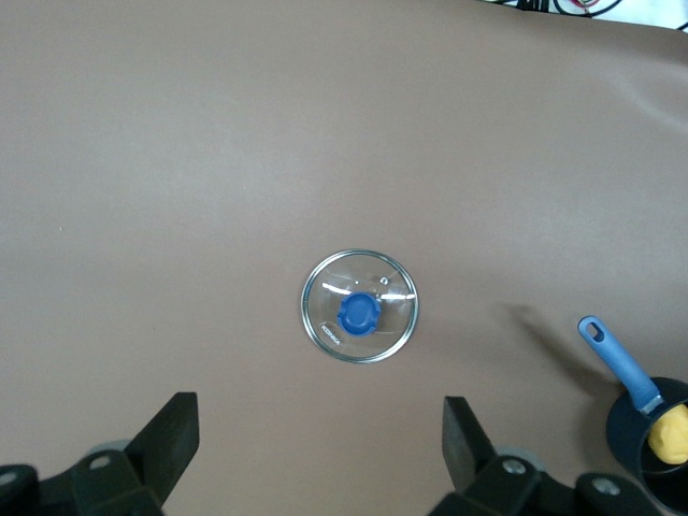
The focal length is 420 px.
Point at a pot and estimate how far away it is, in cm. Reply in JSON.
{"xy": [629, 431], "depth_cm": 57.3}
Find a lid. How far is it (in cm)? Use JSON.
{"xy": [360, 306], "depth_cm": 56.5}
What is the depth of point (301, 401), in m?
0.642
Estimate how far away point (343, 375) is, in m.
0.637
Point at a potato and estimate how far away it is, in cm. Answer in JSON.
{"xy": [669, 433], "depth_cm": 57.4}
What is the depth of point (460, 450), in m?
0.127
